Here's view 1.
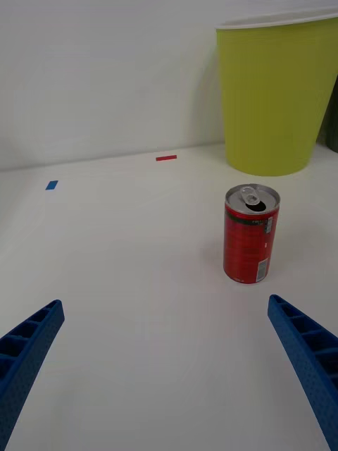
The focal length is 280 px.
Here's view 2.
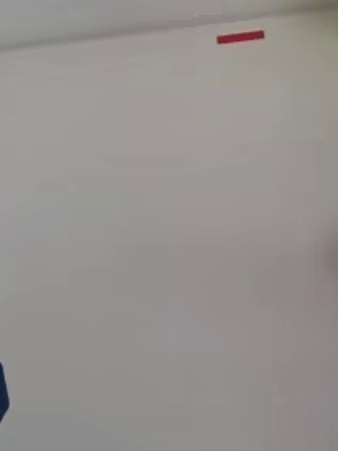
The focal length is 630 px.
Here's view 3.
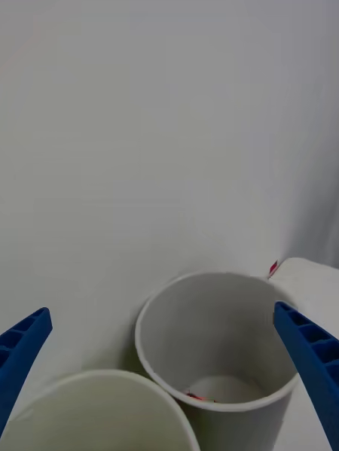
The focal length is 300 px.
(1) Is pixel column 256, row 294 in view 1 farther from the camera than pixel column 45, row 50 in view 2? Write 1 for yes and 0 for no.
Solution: 0
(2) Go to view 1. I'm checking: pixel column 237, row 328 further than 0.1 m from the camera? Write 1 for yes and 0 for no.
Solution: 1
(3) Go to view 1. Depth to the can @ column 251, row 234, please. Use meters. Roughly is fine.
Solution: 0.27 m
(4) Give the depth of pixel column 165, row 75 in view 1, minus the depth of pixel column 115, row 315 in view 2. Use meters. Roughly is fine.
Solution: 0.19 m
